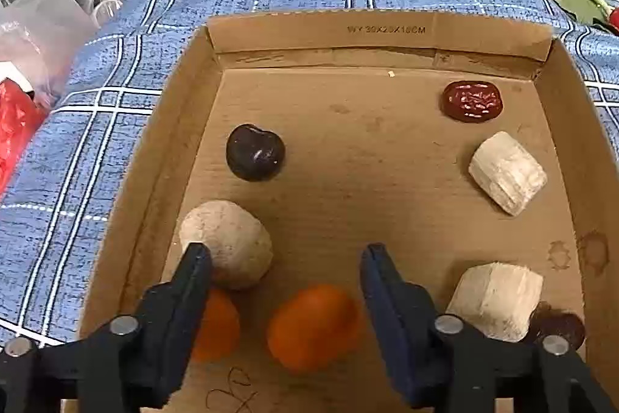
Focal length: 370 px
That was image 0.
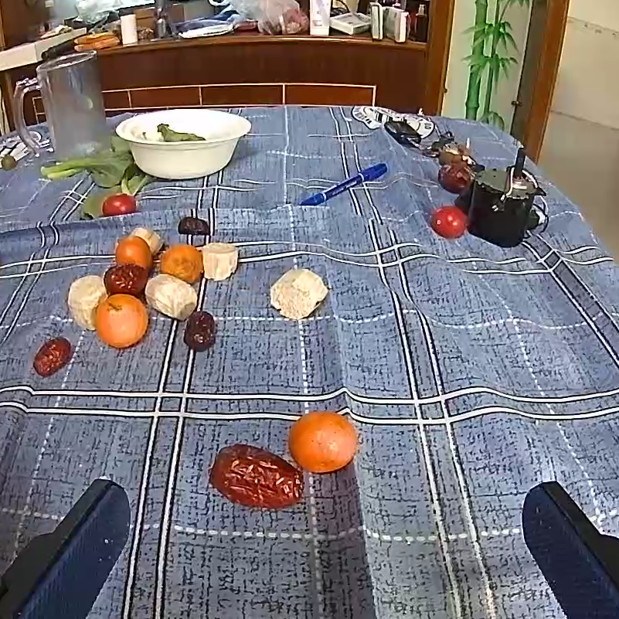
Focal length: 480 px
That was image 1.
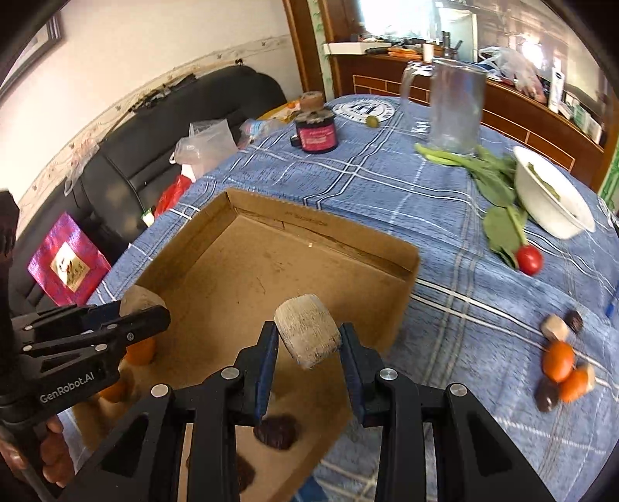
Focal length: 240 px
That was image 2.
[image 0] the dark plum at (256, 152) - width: 2.8 centimetres
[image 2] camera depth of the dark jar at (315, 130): 28.7 centimetres
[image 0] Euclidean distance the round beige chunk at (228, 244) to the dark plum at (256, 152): 4.8 centimetres
